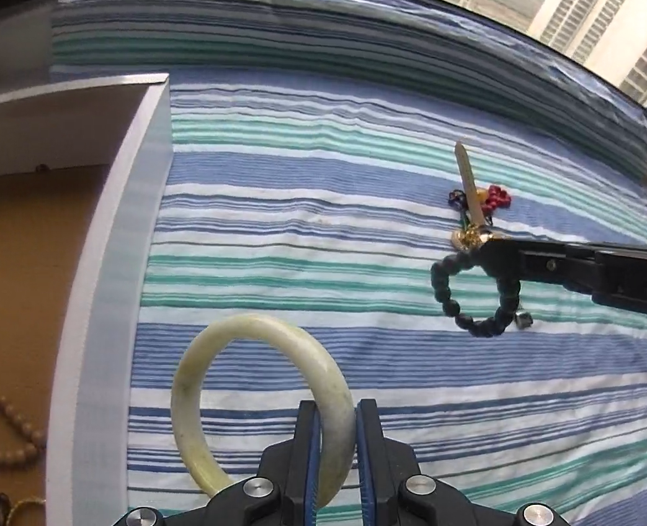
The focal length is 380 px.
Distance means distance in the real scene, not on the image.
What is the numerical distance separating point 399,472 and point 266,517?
3.2 centimetres

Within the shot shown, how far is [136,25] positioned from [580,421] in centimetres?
73.6

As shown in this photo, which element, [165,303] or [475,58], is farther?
[475,58]

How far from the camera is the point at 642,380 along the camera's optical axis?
340 millimetres

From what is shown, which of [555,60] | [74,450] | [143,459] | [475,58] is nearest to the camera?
[74,450]

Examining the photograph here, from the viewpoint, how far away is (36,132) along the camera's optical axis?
0.29 metres

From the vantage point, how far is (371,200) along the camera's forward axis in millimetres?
390

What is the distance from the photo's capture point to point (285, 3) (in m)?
0.45

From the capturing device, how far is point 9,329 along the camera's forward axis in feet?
0.77

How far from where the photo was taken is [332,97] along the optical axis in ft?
1.62

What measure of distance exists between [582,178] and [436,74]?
31.0 cm

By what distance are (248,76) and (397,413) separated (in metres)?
0.47

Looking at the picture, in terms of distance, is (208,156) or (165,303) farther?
(208,156)

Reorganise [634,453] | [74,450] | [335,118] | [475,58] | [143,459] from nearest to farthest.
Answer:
[74,450]
[143,459]
[634,453]
[335,118]
[475,58]

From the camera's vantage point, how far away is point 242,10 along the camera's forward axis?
1.444ft

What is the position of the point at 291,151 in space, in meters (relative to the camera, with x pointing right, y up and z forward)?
(-0.035, 0.123, 0.411)

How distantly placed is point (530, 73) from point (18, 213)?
75.0cm

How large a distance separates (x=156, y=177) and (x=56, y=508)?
0.876ft

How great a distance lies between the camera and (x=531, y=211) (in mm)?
452

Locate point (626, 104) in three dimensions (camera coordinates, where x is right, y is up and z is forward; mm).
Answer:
(675, 392, 613)

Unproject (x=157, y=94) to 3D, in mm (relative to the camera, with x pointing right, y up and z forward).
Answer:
(-139, 146, 281)

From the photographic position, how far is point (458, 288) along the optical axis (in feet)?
1.15

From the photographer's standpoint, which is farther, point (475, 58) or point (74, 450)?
point (475, 58)
